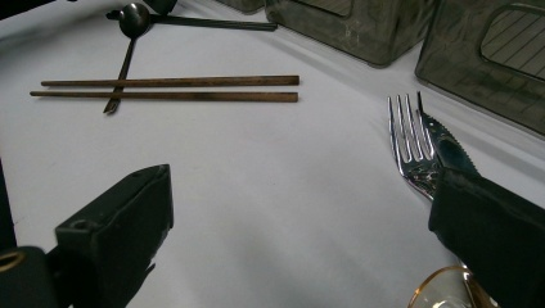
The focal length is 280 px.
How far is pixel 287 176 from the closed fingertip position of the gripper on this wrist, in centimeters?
5.6

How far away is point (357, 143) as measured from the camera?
0.18 meters

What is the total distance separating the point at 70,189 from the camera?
18.9 centimetres

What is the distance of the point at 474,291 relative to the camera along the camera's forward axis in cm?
11.1

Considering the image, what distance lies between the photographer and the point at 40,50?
0.34 m

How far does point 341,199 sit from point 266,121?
0.261 feet

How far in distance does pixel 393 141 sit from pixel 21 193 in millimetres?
253

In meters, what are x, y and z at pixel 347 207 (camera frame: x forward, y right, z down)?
(0.150, 0.040, 0.029)

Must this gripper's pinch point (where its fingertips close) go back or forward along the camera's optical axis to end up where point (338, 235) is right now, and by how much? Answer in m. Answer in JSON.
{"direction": "forward", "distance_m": 0.029}

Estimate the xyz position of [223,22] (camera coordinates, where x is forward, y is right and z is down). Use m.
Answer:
(0.305, -0.054, -0.144)

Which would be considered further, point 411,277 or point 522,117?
point 522,117

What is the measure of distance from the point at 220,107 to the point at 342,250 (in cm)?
13.9

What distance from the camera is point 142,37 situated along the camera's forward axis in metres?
0.32

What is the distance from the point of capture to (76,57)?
12.25 inches

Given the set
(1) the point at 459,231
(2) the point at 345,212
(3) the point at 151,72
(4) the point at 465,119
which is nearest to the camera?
(1) the point at 459,231

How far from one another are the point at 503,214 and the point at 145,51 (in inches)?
12.62

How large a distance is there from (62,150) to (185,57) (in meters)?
0.14

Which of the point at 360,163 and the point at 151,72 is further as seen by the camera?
the point at 151,72

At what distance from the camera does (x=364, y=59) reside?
0.22m

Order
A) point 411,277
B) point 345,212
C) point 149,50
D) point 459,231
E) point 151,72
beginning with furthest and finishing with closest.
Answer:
point 149,50
point 151,72
point 345,212
point 411,277
point 459,231

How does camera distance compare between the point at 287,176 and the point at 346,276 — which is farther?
the point at 287,176

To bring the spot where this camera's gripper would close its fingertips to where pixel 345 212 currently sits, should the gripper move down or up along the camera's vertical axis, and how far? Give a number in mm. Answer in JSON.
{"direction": "down", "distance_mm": 25}

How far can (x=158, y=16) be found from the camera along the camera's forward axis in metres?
0.34

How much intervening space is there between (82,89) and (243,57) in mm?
158

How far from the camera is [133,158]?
7.80 inches

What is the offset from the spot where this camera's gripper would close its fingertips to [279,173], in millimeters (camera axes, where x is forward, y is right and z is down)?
(58, -4, 6)

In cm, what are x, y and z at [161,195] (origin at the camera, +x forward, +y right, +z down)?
(7.7, -3.1, 1.2)
